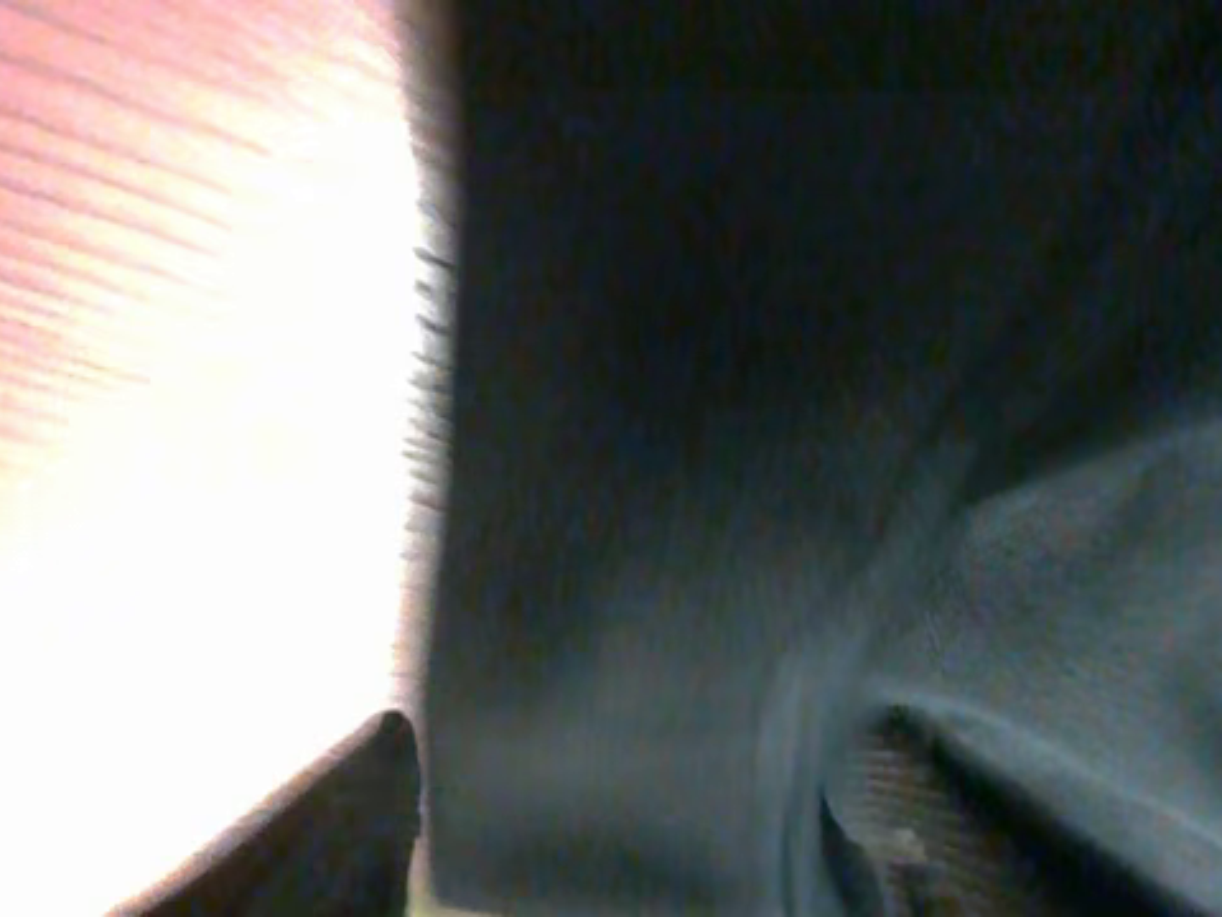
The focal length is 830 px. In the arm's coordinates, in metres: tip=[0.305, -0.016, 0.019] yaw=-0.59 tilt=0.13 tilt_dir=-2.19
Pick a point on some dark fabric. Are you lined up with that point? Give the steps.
Dark fabric: pixel (953, 385)
Going straight down, the gripper lands at: (640, 574)
Offset right in the image ~ 0.039 m
Offset up in the image ~ 0.032 m
Image right, in the arm's axes = (cos(yaw), sin(yaw)) = (cos(-0.59), sin(-0.59)) = (0.831, -0.556)
Image up, in the arm's axes = (-sin(yaw), cos(yaw)) = (0.556, 0.831)
Move = offset right * image right + offset up * image up = 0.039 * (0.831, -0.556) + 0.032 * (0.556, 0.831) = (0.050, 0.005) m
New position = tip + move = (0.305, -0.016) + (0.050, 0.005) = (0.355, -0.011) m
Length of the move = sqrt(0.050**2 + 0.005**2) = 0.050 m
Lined up (within 0.02 m)? 0.050 >= 0.02, so no
